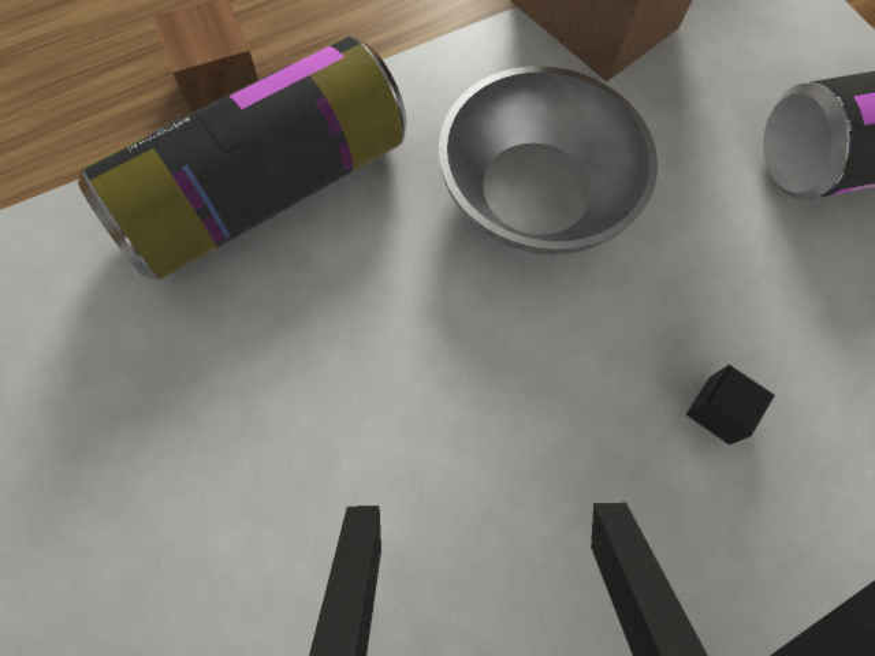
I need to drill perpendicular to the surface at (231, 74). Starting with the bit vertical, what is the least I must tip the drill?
90 degrees
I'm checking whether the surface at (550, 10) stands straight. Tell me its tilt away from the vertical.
0 degrees
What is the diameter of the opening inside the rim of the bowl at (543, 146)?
9.0 cm
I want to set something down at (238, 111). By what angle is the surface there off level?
6 degrees
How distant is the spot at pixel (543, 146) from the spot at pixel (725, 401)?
14.8 cm
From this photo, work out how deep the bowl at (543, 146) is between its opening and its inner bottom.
2.8 cm
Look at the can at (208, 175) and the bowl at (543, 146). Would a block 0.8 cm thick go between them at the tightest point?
yes
